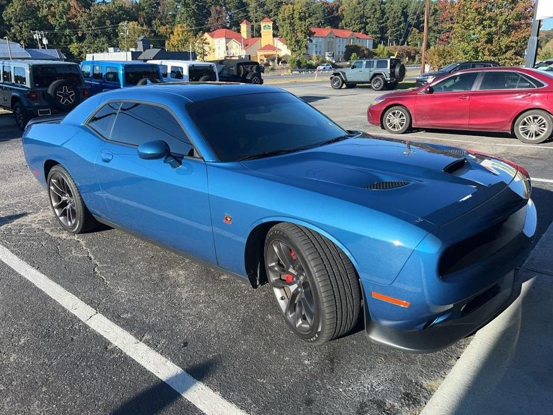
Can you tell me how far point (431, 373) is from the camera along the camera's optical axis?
2399 millimetres

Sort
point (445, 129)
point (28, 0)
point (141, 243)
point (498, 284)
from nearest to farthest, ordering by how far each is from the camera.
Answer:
point (498, 284) → point (141, 243) → point (445, 129) → point (28, 0)

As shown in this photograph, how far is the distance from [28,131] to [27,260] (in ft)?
5.73

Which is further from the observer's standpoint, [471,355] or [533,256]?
[533,256]

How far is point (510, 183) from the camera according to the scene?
9.04ft

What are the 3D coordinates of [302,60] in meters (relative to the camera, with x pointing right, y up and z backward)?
(4.69, 26.66, -79.77)

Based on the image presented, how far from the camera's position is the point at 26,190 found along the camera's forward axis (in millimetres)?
6151

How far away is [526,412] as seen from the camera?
6.85ft

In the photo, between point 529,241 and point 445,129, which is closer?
point 529,241

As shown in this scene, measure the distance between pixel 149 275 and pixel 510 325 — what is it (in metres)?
2.67

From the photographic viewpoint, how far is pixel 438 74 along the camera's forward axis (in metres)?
20.7

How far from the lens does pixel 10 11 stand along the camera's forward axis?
74329 millimetres

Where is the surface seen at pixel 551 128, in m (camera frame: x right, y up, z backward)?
(5.04, 1.44, -8.04)

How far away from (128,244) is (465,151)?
312cm

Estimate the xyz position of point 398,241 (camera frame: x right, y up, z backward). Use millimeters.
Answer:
(575, -162, -2071)

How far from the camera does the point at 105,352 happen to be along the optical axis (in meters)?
2.67

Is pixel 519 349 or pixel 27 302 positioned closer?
pixel 519 349

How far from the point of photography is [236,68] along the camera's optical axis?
19376 mm

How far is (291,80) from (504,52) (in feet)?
73.2

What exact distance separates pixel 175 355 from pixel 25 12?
92.0 m

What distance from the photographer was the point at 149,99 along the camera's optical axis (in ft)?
11.7

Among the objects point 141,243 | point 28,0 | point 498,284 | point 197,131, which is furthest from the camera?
point 28,0

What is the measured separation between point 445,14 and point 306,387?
90.1 ft
